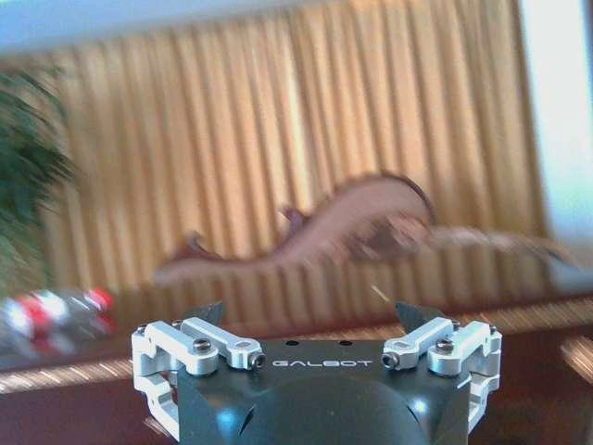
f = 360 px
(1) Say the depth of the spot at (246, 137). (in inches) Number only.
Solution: 103.6
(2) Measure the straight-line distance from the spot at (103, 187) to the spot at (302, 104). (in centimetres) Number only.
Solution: 161.1
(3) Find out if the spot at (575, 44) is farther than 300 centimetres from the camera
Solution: No
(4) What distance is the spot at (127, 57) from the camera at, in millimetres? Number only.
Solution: 2661
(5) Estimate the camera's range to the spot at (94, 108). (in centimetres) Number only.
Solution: 268.8
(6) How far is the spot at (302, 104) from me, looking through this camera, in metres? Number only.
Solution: 2.605
